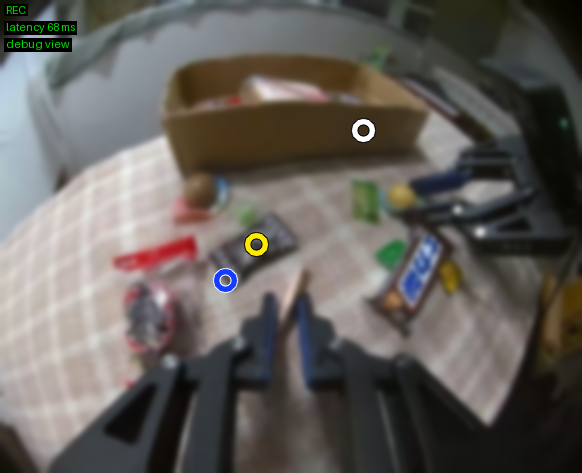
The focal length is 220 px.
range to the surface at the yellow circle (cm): 14
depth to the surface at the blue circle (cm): 13
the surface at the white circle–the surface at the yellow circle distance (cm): 14
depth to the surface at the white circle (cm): 17
